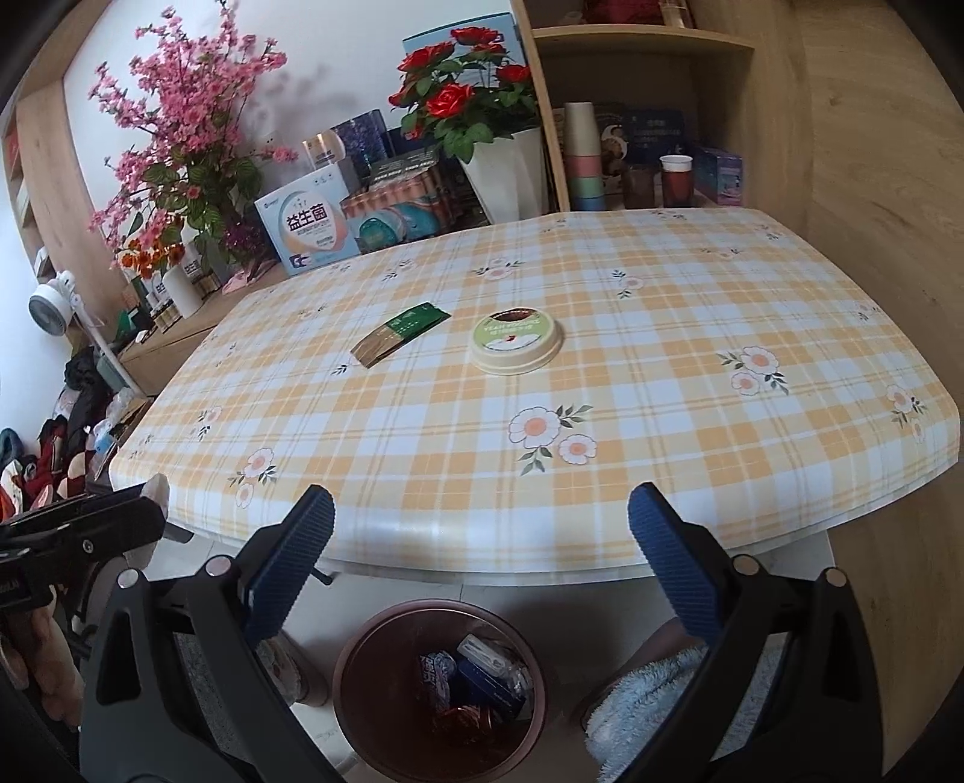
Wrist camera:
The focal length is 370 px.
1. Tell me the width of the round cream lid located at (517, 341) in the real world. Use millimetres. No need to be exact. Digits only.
84
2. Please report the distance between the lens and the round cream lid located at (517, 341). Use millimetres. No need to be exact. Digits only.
325
